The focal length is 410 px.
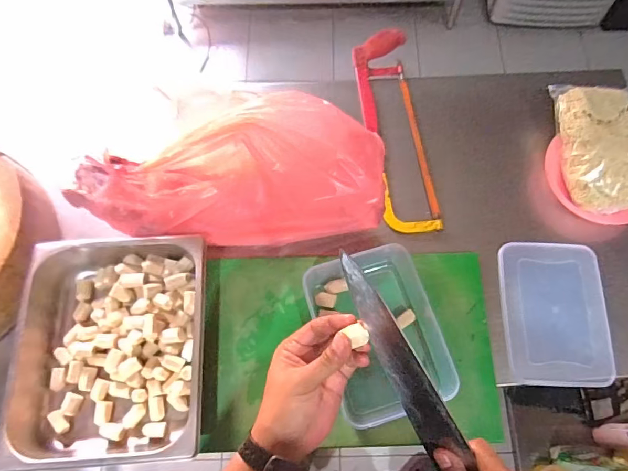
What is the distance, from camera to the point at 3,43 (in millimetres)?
2071

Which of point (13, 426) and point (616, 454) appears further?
point (616, 454)

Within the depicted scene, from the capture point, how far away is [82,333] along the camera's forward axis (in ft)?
2.074

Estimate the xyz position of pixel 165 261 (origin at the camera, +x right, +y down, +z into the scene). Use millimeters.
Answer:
(-229, 45, 660)

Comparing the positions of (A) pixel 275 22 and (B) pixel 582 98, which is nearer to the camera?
(B) pixel 582 98

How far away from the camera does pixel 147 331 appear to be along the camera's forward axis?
60.7cm

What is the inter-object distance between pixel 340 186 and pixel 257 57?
1.523m

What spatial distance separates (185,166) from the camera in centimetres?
65.9

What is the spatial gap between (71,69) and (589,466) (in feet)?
8.585

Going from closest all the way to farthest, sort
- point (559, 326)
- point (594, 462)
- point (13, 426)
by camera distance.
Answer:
point (13, 426) → point (559, 326) → point (594, 462)

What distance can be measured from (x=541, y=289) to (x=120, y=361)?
2.173 ft

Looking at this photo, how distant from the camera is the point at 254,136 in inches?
23.69

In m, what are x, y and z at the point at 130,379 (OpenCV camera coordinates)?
(-0.265, 0.214, 0.601)

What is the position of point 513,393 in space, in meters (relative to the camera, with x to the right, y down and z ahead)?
(0.634, 0.503, 1.217)

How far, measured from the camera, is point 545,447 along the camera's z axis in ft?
3.841

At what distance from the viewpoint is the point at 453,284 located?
66.3 cm

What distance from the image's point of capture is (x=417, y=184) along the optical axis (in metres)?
0.744

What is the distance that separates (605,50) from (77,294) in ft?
7.484

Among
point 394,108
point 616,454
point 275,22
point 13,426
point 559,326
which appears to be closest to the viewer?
point 13,426

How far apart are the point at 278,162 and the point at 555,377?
524 mm

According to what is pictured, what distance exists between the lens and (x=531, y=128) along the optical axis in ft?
2.556

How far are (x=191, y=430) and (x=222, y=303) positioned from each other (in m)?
0.194

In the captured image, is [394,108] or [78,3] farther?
[78,3]
